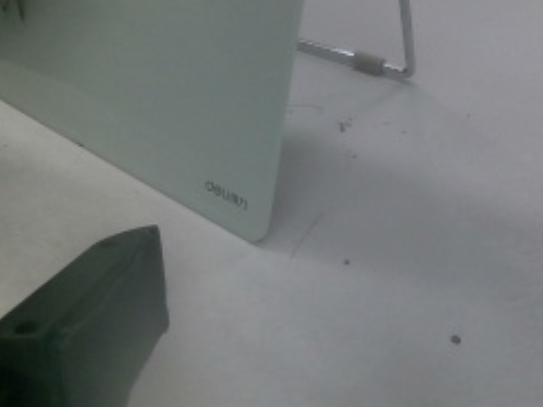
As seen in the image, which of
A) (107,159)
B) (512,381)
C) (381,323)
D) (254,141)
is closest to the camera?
(512,381)

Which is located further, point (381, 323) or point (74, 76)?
point (74, 76)

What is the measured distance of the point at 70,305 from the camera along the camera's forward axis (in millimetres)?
70

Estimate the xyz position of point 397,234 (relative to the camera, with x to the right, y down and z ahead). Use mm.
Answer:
(48, 12, 181)

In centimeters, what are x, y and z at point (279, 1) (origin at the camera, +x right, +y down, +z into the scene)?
(0.3, -6.3, 15.2)

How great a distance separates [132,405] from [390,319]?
0.081 meters

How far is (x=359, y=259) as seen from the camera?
0.174 metres

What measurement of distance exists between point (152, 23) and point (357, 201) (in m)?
0.105

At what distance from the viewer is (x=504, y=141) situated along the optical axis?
8.62 inches

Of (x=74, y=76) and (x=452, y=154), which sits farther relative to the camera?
(x=74, y=76)

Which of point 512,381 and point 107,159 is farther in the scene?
point 107,159

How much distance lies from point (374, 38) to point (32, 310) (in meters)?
0.292

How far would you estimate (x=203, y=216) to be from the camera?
20.0cm

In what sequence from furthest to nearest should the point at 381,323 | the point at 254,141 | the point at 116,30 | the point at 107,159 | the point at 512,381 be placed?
the point at 107,159 > the point at 116,30 > the point at 254,141 > the point at 381,323 > the point at 512,381

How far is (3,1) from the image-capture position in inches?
10.42

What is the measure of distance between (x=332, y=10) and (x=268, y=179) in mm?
233

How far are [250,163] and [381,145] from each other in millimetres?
79

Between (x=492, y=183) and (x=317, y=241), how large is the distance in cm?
8.2

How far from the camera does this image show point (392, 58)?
0.966 ft

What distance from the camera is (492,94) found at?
0.251 metres

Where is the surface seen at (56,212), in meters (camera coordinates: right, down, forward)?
(-0.089, 0.004, 0.213)

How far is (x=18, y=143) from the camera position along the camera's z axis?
0.847ft

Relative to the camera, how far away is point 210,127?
0.185 meters
